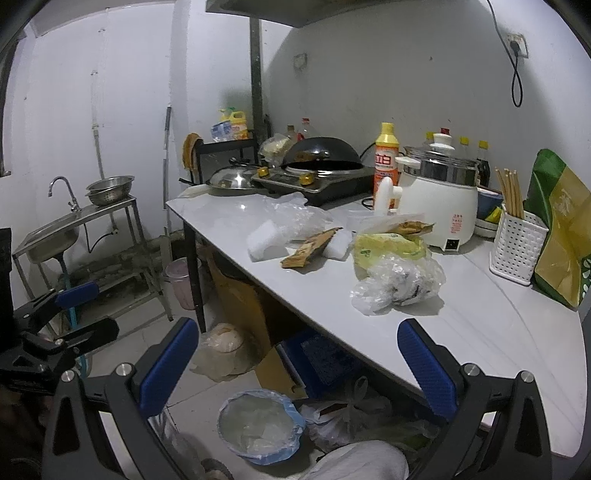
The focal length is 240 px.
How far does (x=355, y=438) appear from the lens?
0.424m

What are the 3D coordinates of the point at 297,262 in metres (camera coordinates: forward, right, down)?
(0.363, 0.003, 0.035)

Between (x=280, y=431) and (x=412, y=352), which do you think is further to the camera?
(x=280, y=431)

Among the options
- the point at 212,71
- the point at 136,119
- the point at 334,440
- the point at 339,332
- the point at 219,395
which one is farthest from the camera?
the point at 136,119

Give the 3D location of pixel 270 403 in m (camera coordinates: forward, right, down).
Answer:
(0.585, -0.076, 0.497)

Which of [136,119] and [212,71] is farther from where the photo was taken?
[136,119]

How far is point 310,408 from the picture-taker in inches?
21.56

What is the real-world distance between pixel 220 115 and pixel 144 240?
832 mm

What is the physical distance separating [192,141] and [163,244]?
33.00 inches

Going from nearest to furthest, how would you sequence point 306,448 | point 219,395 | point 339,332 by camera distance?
point 339,332, point 306,448, point 219,395

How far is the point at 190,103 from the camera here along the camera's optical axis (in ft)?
3.606

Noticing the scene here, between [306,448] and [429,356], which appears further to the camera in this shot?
[306,448]

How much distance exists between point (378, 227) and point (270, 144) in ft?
2.657

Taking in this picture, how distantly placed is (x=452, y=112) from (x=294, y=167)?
0.596 m

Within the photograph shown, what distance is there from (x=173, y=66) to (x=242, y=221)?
1.472 m

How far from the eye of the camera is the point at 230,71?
1.143 metres

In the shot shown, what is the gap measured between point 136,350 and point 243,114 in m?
1.466

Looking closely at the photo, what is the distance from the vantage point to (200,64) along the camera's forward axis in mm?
1020

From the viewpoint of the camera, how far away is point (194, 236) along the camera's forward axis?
816mm

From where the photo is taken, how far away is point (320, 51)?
85.3cm

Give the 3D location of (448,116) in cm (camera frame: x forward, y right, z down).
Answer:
(58.1, 51.1, -42.1)

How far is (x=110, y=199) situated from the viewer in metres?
0.892

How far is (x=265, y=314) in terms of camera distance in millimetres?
771
